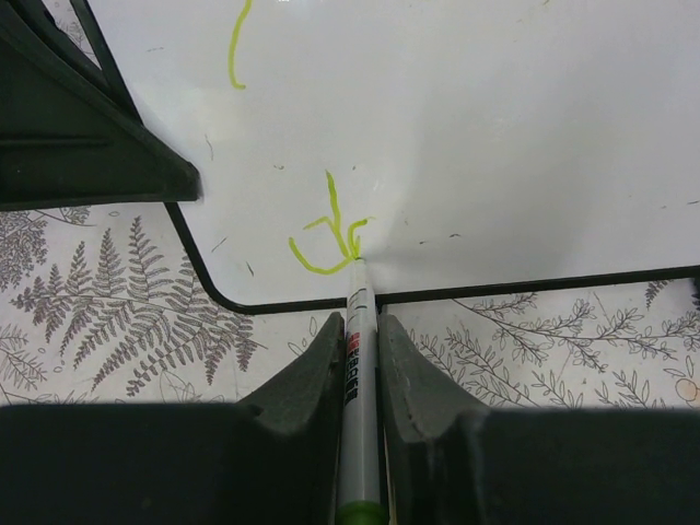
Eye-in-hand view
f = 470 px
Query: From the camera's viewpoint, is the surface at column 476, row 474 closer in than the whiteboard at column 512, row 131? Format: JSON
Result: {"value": true}
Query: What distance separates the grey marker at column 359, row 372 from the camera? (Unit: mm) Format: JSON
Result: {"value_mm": 116}
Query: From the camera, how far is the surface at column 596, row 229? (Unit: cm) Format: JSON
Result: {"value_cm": 18.7}
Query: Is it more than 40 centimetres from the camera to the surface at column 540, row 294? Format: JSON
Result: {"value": false}
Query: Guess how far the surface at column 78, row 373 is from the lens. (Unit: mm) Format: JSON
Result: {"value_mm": 261}
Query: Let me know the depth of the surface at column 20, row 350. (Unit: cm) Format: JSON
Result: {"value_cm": 27.3}
